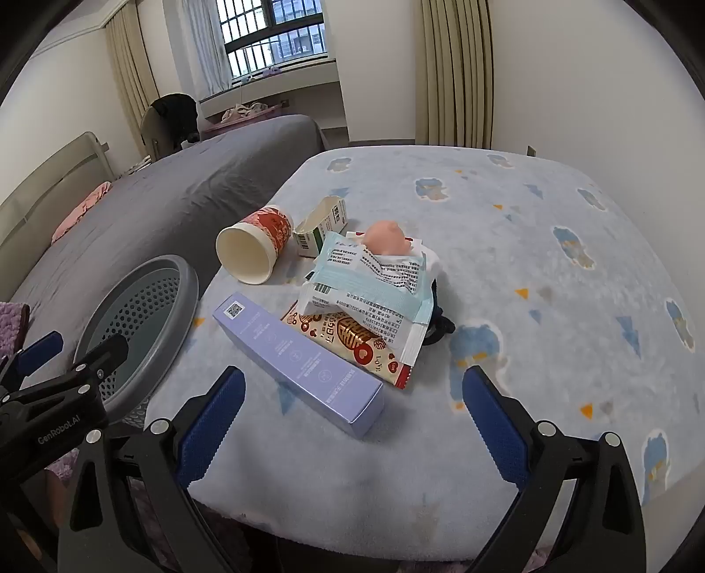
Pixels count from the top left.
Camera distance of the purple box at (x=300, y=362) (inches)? 6.6in
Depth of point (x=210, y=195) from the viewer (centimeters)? 56.3cm
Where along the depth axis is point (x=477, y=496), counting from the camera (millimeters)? 130mm
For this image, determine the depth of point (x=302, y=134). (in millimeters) 920mm
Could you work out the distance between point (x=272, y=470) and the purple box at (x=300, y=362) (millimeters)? 86mm
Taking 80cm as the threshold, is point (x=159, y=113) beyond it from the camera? Yes
